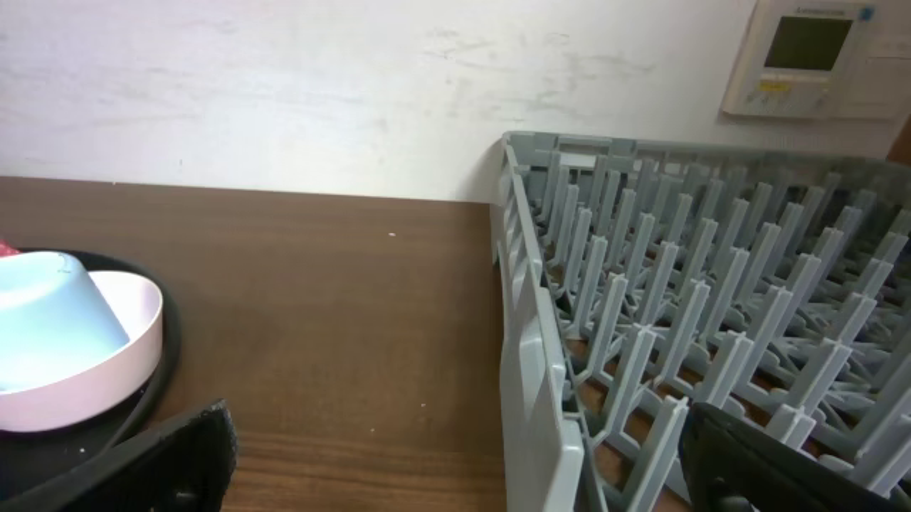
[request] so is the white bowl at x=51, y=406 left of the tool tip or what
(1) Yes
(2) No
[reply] (1) Yes
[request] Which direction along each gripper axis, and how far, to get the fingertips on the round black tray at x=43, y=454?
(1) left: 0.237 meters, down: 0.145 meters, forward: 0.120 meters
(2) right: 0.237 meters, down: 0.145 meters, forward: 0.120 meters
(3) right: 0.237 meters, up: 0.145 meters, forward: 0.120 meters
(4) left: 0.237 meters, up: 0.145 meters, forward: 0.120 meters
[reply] (1) left: 0.237 meters, down: 0.145 meters, forward: 0.120 meters
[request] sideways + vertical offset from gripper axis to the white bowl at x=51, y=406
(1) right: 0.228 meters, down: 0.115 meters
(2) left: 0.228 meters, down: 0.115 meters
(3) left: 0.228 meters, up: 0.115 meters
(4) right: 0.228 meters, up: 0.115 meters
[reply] (2) left: 0.228 meters, down: 0.115 meters
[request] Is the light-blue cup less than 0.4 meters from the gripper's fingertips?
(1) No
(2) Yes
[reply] (2) Yes
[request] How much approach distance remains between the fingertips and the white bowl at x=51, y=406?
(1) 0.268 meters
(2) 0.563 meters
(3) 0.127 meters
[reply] (3) 0.127 meters
